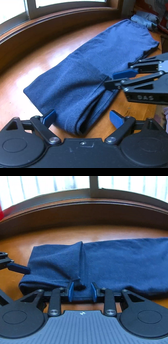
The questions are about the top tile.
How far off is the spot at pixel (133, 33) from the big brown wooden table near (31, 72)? About 0.485 meters apart.
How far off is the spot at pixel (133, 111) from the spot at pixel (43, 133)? About 0.171 meters apart.
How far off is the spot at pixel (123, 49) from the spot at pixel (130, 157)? About 0.319 meters apart.
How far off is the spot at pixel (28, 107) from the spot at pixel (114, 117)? About 0.163 meters apart.
